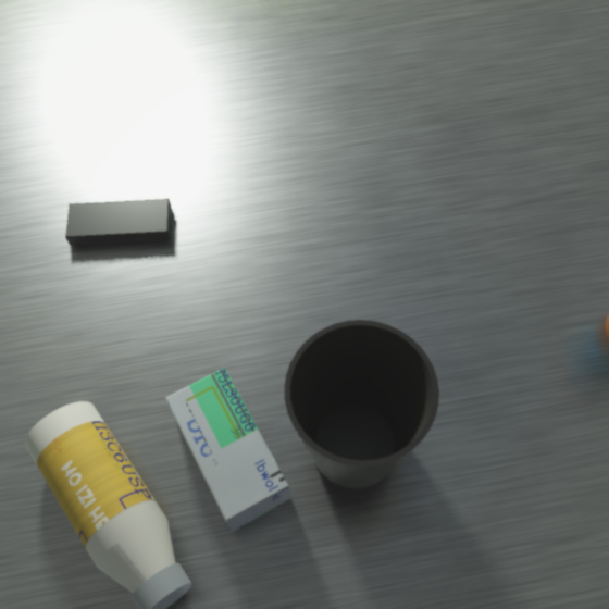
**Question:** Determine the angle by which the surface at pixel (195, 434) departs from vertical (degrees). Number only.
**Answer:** 90

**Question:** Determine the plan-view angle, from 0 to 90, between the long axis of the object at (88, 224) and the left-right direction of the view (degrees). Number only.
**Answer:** 3

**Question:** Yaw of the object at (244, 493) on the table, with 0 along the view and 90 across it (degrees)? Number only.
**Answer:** 26

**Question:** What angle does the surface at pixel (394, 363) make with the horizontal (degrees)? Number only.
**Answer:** 83

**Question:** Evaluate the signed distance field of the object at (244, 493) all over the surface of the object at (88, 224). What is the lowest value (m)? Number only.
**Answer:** 0.121

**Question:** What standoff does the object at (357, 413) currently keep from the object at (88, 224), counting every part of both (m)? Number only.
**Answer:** 0.167

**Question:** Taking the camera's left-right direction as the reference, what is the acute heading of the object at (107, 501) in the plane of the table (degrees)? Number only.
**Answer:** 53

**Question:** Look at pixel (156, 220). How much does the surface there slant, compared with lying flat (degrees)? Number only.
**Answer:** 0

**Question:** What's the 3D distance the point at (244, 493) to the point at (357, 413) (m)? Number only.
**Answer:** 0.092

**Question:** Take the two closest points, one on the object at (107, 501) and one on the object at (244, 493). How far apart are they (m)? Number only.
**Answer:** 0.029

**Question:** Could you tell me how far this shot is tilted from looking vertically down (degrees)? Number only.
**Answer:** 26

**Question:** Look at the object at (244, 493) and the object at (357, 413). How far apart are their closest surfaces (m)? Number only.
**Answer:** 0.019

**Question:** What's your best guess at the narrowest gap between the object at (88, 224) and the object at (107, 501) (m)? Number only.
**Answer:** 0.129

